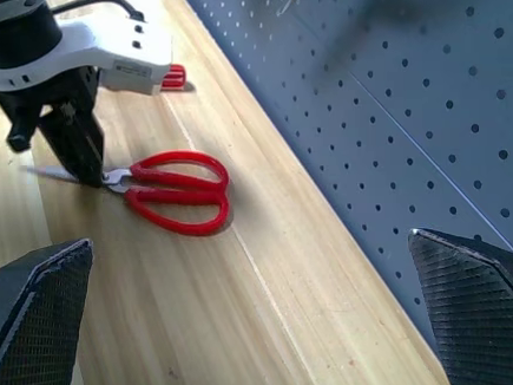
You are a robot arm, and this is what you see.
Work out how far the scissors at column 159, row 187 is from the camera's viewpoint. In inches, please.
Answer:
15.5 inches.
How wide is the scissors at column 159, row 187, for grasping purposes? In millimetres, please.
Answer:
90 millimetres.
